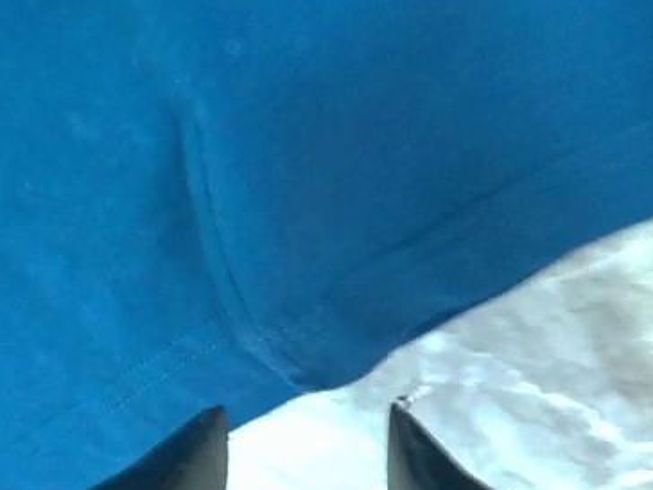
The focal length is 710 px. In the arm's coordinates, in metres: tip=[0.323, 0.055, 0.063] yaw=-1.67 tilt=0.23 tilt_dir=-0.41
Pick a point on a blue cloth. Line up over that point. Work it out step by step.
Blue cloth: at (97, 175)
Going straight down, the gripper lands at: (300, 318)
Offset right in the picture ≈ -0.044 m
Offset up in the picture ≈ 0.039 m
Picture right, in the arm's axes = (cos(yaw), sin(yaw)) = (cos(-1.67), sin(-1.67)) = (-0.099, -0.995)
Picture up, in the arm's axes = (-sin(yaw), cos(yaw)) = (0.995, -0.099)
Move = offset right × picture right + offset up × picture up = -0.044 × (-0.099, -0.995) + 0.039 × (0.995, -0.099) = (0.043, 0.040) m
Goal = tip + move = (0.323, 0.055) + (0.043, 0.040) = (0.366, 0.095) m
Length of the move = √(0.043² + 0.040²) = 0.059 m
Lined up before moving (within 0.02 m)? 0.059 ≥ 0.02, so no
